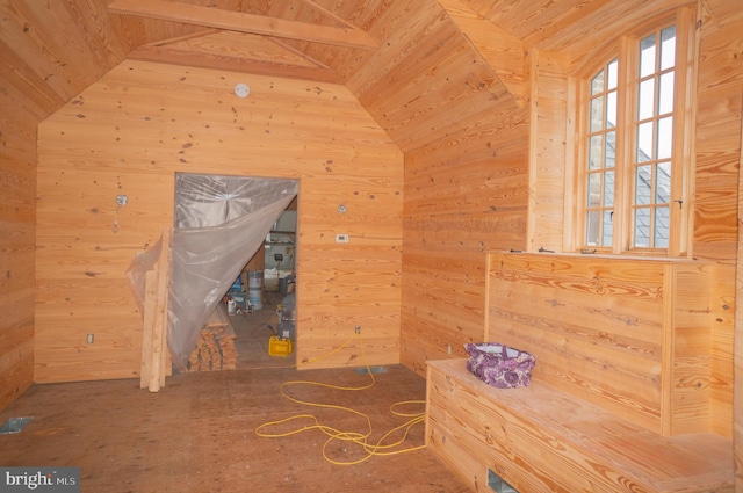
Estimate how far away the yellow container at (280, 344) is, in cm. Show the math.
Edge pixels: (268, 346), (293, 346)
True span ≈ 27.7 cm
Span in pixels = 293 - 268 = 25 px
Focal length ≈ 480 px
Depth = focal length × true span / span in pixels = 480 × 27.7 / 25 = 531.8 cm
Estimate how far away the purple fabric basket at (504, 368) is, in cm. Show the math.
Edge pixels: (464, 346), (534, 368)
True span ≈ 38.0 cm
Span in pixels = √((534 - 464)² + (368 - 346)²) = 73 px
Depth = focal length × true span / span in pixels = 480 × 38.0 / 73 = 249.9 cm
